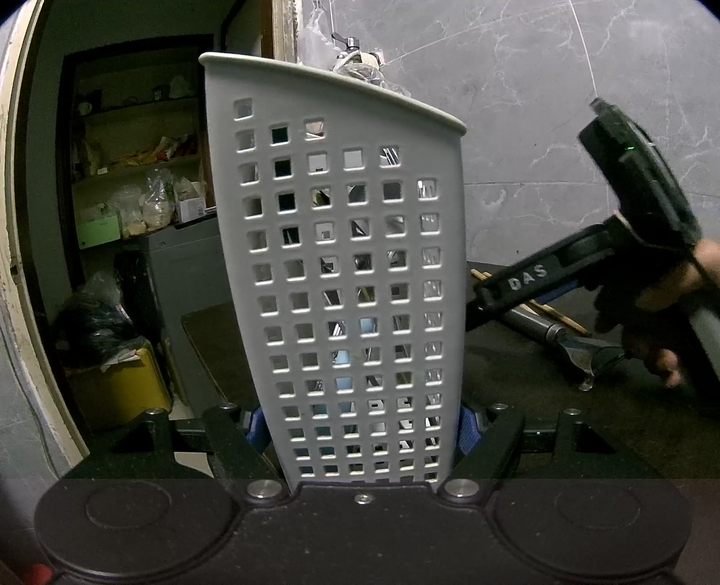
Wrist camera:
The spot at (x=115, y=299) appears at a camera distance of 1.299 m.
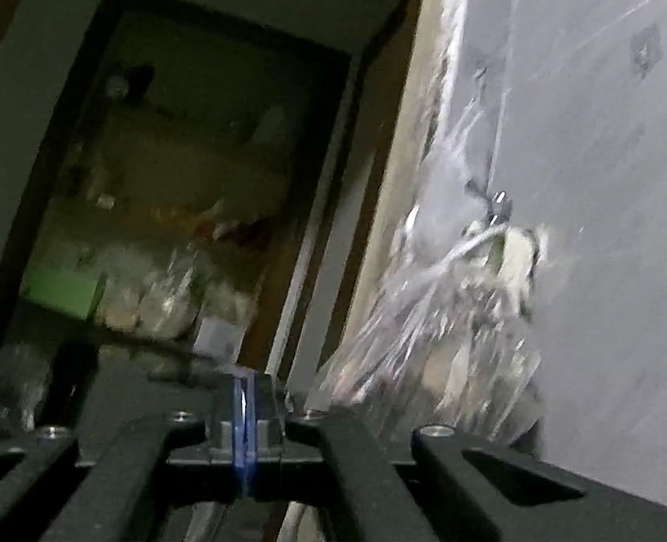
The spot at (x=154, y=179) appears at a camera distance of 2.020 m.
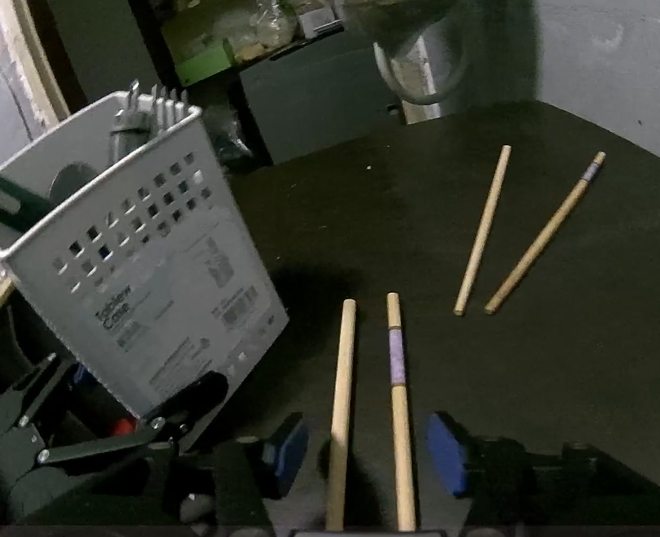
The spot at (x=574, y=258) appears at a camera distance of 0.220 m.
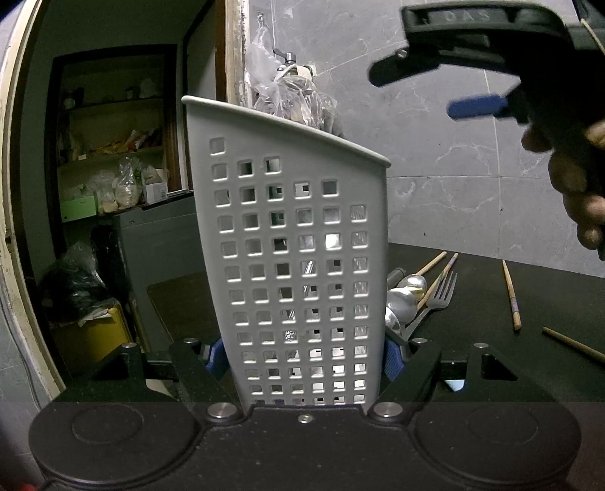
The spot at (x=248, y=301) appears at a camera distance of 0.099 m.
